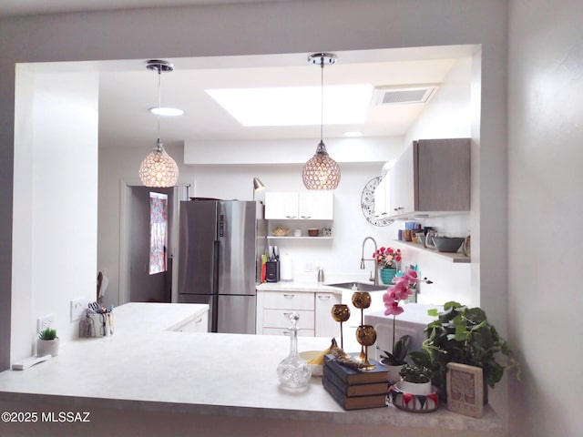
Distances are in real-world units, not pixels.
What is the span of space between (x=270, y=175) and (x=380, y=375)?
12.5 ft

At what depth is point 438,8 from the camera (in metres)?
1.61

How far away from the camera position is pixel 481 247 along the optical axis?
1.55m

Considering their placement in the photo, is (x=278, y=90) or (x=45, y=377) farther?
(x=278, y=90)

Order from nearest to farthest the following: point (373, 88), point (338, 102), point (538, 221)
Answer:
point (538, 221) → point (373, 88) → point (338, 102)

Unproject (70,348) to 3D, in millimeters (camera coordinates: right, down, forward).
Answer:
(-1170, 688, 2000)

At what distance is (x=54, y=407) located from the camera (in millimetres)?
1629

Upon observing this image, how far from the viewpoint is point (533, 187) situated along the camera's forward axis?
1325 millimetres

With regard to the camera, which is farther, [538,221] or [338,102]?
[338,102]

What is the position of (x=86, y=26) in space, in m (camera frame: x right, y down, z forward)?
(-0.97, -0.91, 1.80)

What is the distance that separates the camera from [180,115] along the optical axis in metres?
3.64

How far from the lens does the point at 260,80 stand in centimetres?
278

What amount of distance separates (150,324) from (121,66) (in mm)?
1559

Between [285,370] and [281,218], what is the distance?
3205 mm

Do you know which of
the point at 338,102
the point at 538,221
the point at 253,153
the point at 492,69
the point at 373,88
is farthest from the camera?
the point at 253,153

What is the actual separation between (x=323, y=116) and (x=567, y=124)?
2.97 metres

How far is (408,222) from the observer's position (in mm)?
3693

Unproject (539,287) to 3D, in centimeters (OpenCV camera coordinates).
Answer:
(84, 23, 128)

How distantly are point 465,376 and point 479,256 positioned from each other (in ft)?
1.59

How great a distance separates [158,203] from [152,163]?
3.98 metres

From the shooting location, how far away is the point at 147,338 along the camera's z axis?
2.18 m

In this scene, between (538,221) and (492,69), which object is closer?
(538,221)

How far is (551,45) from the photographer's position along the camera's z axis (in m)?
1.20
